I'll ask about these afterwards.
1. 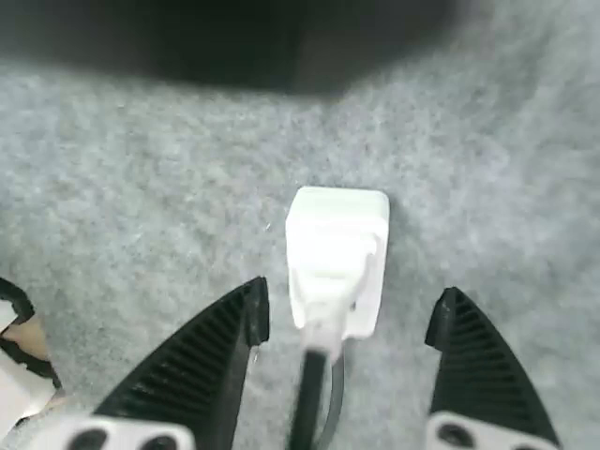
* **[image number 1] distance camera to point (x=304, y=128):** 12.9 centimeters
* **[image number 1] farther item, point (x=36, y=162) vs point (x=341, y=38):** Point (x=36, y=162)
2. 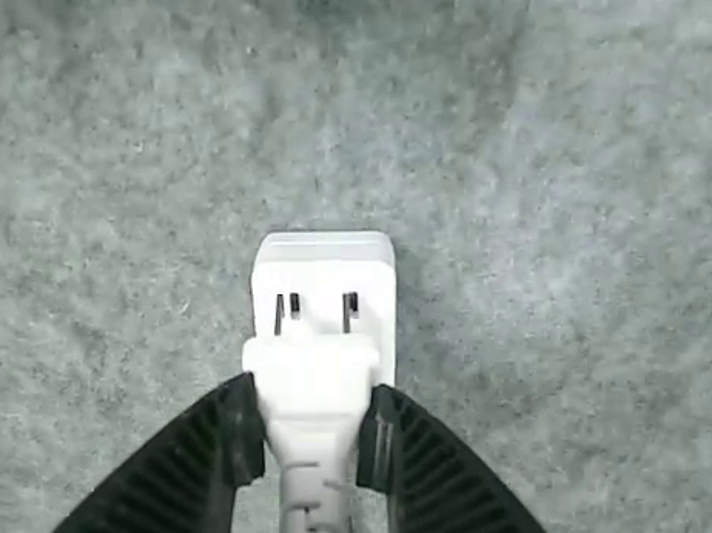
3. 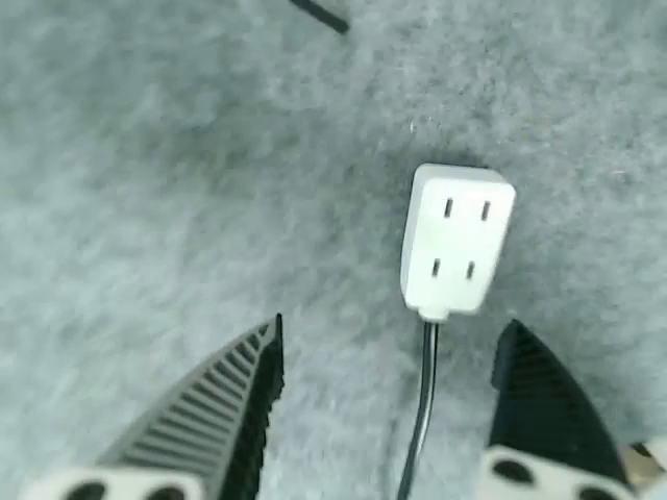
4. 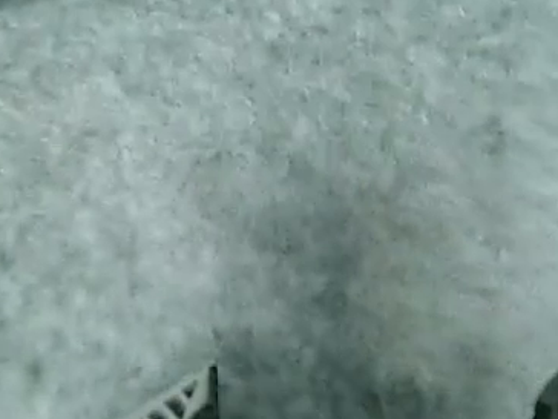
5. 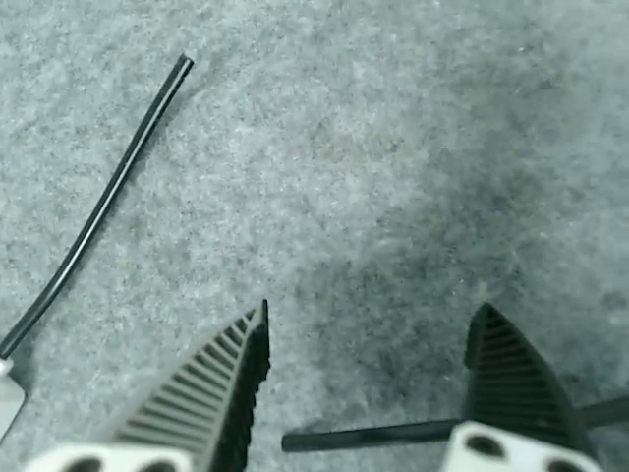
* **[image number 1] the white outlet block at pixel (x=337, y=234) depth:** 12.3 centimeters
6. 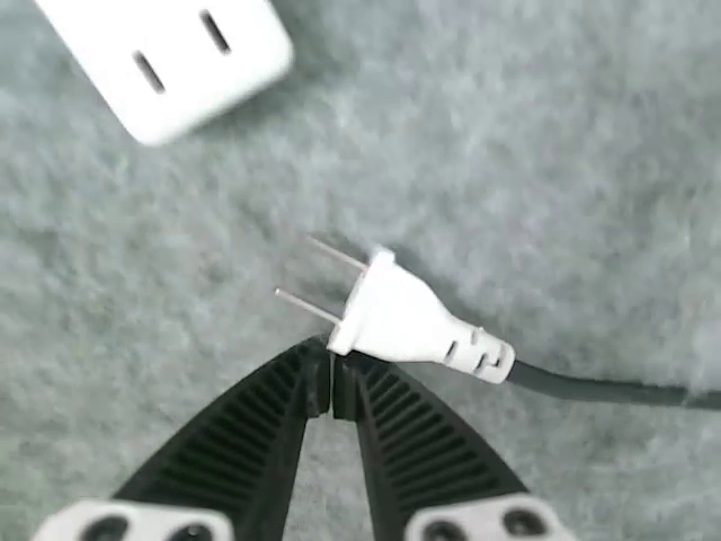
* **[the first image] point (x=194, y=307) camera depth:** 18.0 centimeters
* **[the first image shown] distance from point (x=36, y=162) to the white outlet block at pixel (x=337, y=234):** 11.6 centimeters
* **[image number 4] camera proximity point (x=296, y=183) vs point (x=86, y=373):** Point (x=86, y=373)
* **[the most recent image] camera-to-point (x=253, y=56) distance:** 8.3 centimeters
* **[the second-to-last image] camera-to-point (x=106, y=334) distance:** 15.7 centimeters
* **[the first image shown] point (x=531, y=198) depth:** 12.8 centimeters
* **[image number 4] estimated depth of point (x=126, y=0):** 16.0 centimeters
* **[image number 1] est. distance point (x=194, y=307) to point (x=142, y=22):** 11.0 centimeters
